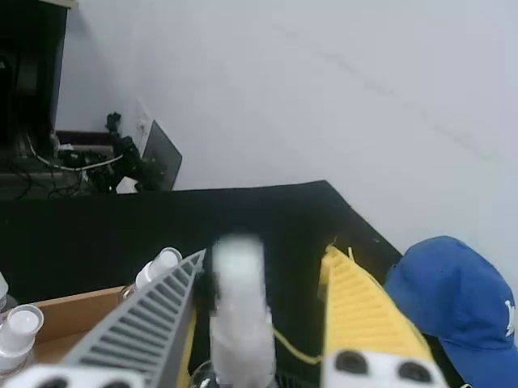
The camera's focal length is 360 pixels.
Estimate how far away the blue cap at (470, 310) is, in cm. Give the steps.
Physical size ≈ 14.4 cm
Edges: (439, 339), (503, 280)
Size in the image = sqrt((503 - 439)^2 + (339 - 280)^2) = 87 px
Distance = focal length * physical size / size in the image = 360 * 14.4 / 87 = 59.6 cm
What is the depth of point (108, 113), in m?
1.84
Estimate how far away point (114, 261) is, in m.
0.50
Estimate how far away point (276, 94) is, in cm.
103.4
